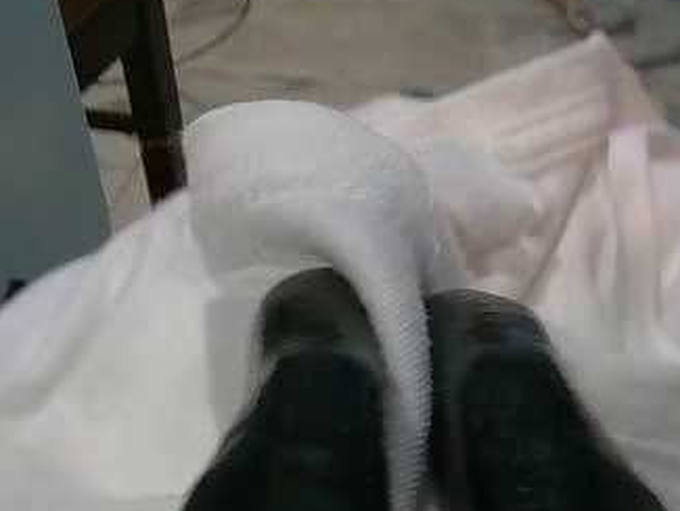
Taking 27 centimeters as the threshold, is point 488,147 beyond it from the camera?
nope

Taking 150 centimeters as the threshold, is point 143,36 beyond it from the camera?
nope

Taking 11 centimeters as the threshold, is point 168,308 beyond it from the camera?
yep

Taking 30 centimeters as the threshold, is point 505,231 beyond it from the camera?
nope

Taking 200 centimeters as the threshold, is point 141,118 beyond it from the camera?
nope

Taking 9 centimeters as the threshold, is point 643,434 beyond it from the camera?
yep

